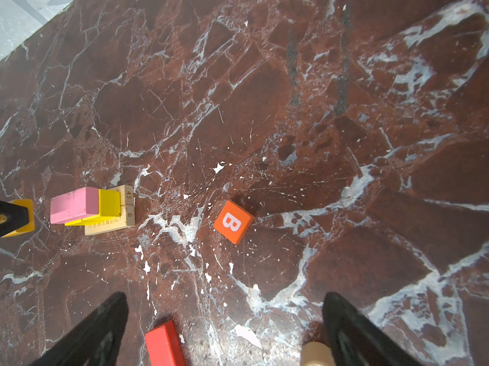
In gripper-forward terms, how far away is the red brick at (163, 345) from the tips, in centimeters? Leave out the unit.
5.8
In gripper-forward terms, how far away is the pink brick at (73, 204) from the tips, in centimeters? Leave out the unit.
13.3
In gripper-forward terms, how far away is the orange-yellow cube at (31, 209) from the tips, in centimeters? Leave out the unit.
10.8
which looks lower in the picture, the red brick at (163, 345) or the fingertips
the red brick at (163, 345)
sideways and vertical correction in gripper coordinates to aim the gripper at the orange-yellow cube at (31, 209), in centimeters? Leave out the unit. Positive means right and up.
(-18.2, -2.2)
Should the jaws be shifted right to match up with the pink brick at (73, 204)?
no
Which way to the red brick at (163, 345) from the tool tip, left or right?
left
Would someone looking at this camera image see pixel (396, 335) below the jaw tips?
yes
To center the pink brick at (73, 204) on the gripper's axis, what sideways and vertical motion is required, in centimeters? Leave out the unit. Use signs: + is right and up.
(-16.1, -3.3)
